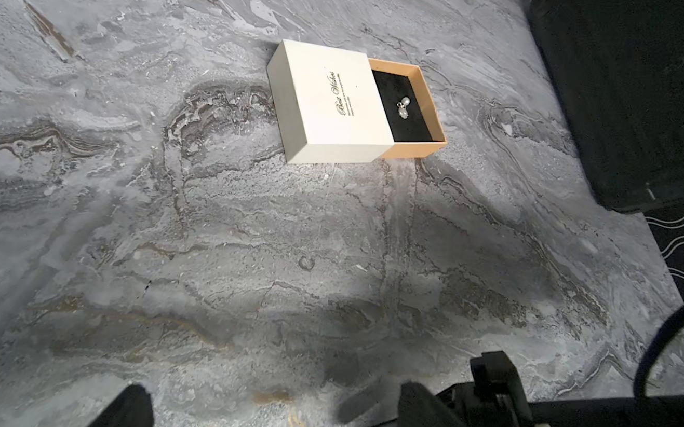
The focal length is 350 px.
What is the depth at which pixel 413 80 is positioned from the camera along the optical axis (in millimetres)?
392

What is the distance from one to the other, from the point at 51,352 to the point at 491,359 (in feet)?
0.812

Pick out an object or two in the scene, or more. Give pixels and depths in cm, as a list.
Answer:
- drawer-style jewelry box (326, 102): 29.1 cm

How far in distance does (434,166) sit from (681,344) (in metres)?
0.457

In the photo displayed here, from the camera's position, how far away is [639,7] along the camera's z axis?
1.829 ft

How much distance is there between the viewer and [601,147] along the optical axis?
0.582 meters

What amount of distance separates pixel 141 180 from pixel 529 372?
39.0 cm

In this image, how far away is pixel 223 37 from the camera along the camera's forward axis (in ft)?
0.960

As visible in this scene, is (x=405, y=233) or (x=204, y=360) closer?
(x=204, y=360)

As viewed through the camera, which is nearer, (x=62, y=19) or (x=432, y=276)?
(x=62, y=19)

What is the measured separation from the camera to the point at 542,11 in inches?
25.94

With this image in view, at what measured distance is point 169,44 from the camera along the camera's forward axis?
0.851 ft

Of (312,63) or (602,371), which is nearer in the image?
(312,63)

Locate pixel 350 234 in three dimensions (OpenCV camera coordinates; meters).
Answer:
(0.004, 0.017, 0.307)

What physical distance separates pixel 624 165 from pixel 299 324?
52.9 centimetres

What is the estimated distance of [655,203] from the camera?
54.3 centimetres

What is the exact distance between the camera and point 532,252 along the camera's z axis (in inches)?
17.84

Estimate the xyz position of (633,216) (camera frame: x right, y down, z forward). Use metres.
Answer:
(0.446, 0.005, 0.644)
